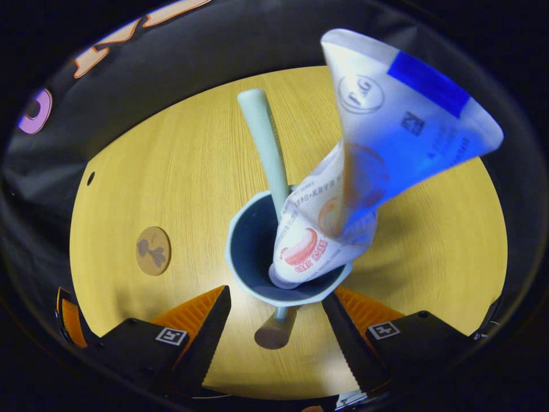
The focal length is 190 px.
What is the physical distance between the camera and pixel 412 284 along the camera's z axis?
0.153m

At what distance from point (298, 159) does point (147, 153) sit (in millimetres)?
310

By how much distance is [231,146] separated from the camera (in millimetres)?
259

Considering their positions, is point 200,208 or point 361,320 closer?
point 361,320

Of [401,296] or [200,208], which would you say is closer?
[401,296]

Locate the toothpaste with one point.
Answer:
(364,166)

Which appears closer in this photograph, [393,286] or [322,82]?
[393,286]

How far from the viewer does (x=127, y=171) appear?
0.296 metres

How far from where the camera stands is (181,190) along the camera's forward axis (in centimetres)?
24.7

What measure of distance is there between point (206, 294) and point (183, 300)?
122mm

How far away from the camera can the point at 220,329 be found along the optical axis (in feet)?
0.312

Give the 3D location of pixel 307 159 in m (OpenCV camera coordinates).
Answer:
(0.044, -0.068, 0.229)

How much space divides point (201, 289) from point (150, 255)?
4.05 inches

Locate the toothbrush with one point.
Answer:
[267, 142]

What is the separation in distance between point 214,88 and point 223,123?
18.2 cm

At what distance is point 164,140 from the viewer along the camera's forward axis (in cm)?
30.0

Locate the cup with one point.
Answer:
[256,257]

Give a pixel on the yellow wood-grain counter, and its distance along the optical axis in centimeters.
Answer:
(163, 171), 26.8 centimeters

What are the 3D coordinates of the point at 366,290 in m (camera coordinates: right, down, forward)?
(0.103, 0.105, 0.164)

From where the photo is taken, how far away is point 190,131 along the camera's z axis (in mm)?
291

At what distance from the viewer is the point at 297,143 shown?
0.791 ft

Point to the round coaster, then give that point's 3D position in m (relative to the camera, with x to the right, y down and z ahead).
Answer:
(153,250), at (-0.178, 0.073, 0.218)
